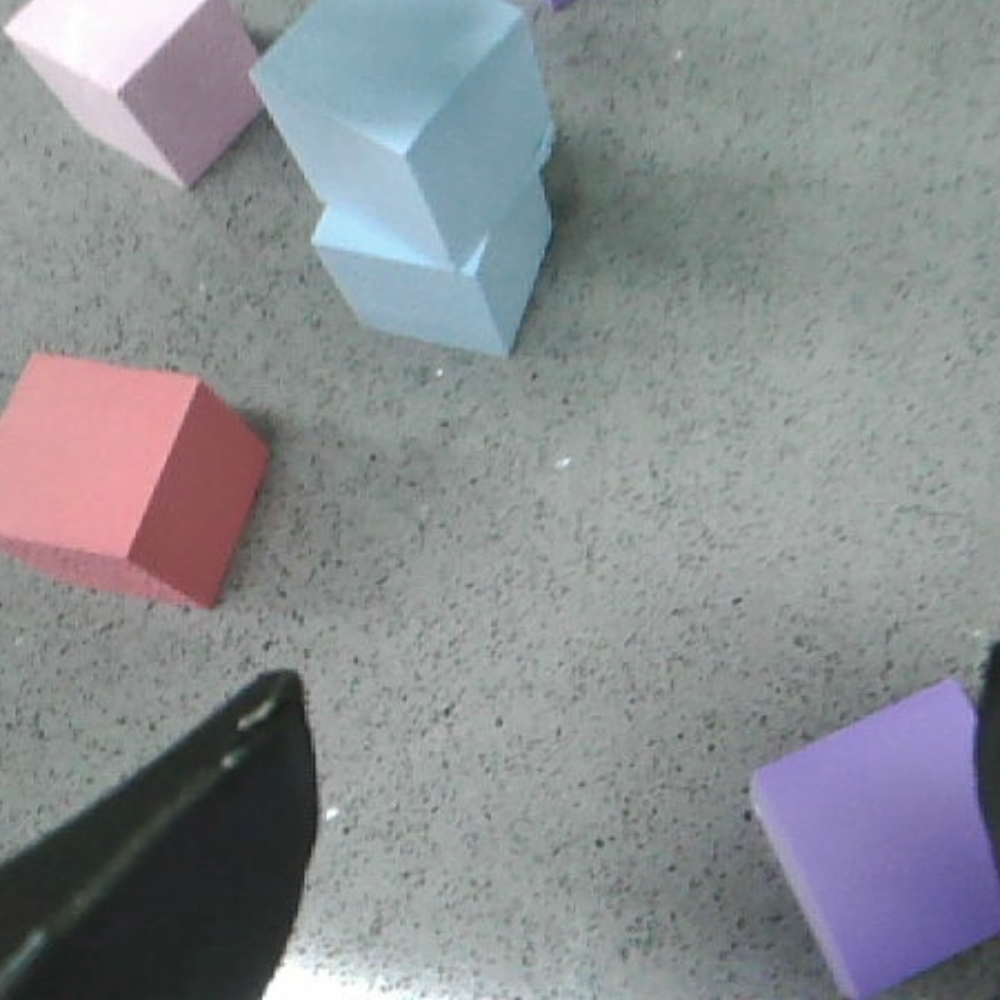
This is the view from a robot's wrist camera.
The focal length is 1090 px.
* **the purple cube at 872,821 offset left or right of the fingertips (inches):** right: 2.2
* **forward distance from fingertips along the gripper's pointing direction to the purple cube at 872,821 (inches):** 5.3
* **the purple cube at 872,821 offset above or below gripper aim (wrist camera) (inches):** down: 4.8
